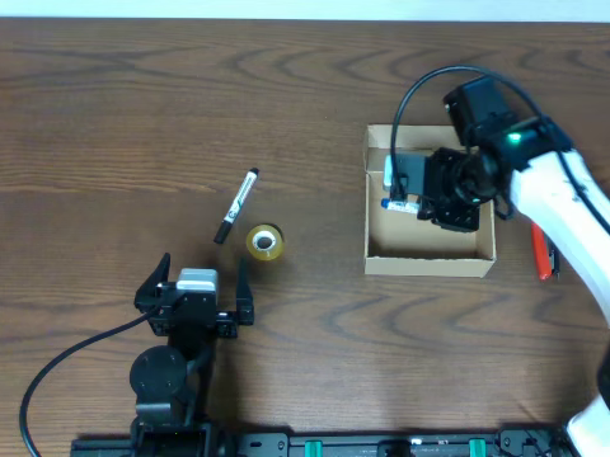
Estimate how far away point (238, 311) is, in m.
0.725
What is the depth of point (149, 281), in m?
0.704
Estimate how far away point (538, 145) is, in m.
0.558
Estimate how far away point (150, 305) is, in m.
0.701
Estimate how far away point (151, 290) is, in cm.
69.4
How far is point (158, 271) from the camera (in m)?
0.720
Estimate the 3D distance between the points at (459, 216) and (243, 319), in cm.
30.5
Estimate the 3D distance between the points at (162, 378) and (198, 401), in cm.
8.3
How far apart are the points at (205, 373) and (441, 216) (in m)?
0.336
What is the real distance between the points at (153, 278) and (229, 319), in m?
0.108
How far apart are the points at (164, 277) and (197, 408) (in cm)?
18.4
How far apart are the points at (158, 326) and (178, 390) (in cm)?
14.4
